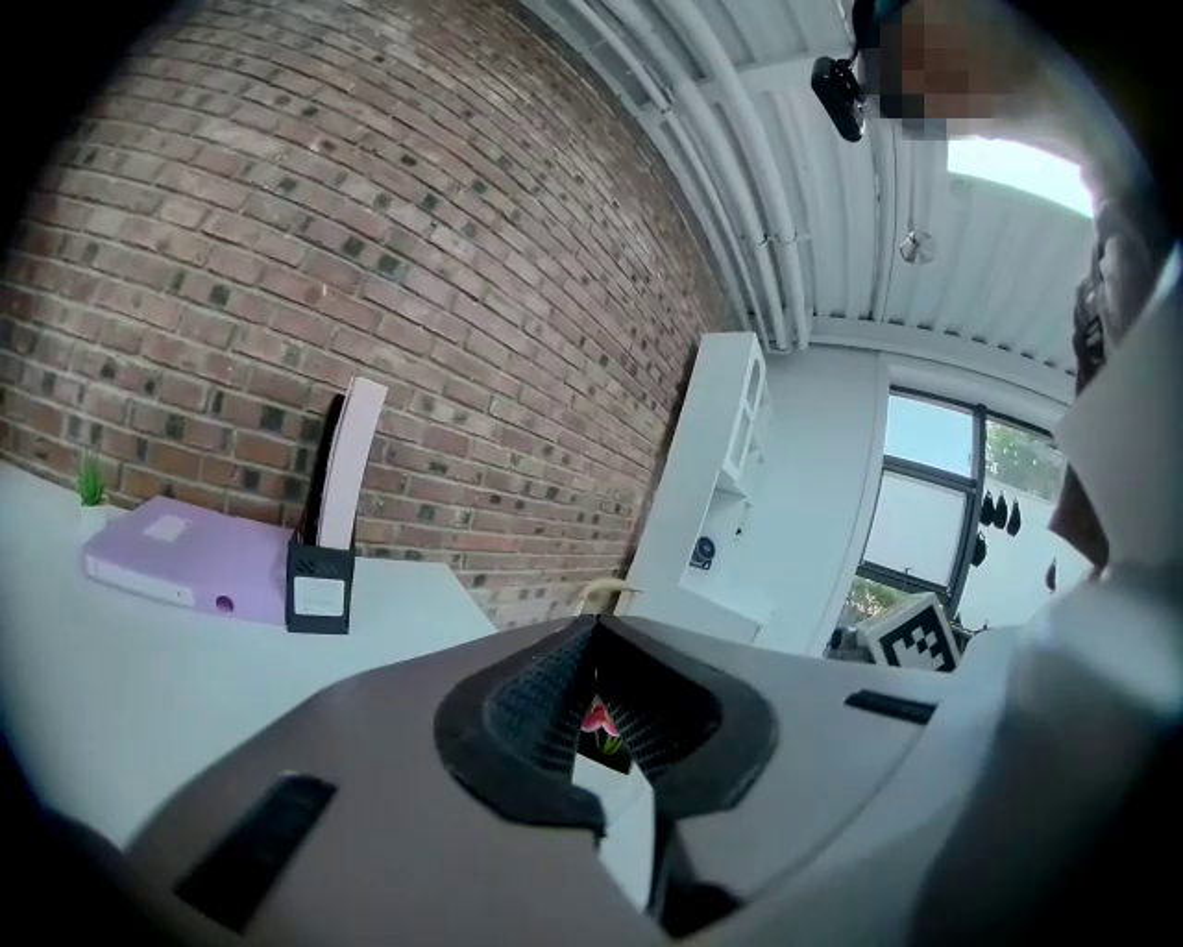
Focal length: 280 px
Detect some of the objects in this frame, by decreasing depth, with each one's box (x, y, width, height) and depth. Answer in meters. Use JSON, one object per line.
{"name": "white shelf cabinet", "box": [623, 333, 148, 309], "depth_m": 1.099}
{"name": "pink folder", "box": [316, 377, 72, 172], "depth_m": 0.263}

